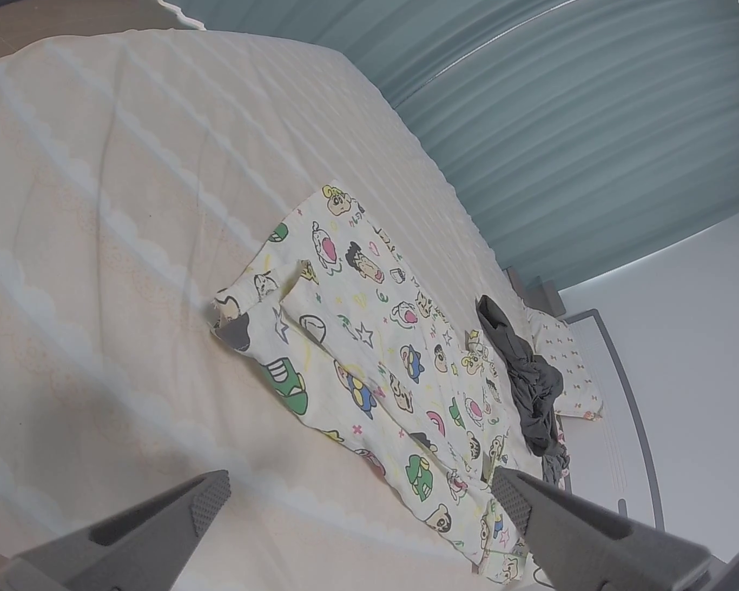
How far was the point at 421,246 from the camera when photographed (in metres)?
0.56

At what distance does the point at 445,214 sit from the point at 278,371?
84.4 cm

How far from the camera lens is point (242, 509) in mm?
125

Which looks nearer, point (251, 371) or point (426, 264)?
point (251, 371)

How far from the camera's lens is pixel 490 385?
54.0 cm

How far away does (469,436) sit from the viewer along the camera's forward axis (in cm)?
38.4

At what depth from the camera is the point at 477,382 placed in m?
0.47

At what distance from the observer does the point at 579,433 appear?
1.15 metres

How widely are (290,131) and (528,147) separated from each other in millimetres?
1458

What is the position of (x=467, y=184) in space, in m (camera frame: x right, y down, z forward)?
(0.549, -0.636, 1.512)

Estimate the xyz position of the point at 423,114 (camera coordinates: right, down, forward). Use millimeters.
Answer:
(277, -926, 1310)

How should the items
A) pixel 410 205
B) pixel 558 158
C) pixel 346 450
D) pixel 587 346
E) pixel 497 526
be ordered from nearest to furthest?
pixel 346 450
pixel 497 526
pixel 410 205
pixel 558 158
pixel 587 346

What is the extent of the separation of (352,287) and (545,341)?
4.767 feet

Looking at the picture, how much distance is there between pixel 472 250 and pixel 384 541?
3.073ft

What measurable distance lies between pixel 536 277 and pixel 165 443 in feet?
7.40

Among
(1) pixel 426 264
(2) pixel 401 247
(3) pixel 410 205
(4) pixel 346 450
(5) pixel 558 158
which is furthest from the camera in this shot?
(5) pixel 558 158

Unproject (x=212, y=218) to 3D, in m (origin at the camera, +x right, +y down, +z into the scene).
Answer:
(-0.125, -0.065, 0.207)

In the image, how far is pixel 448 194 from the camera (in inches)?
43.75

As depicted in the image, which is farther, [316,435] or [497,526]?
[497,526]

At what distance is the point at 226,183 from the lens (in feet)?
0.77

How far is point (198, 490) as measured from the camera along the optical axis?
64 mm

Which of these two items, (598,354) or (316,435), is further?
(598,354)

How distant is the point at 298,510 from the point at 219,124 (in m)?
0.37
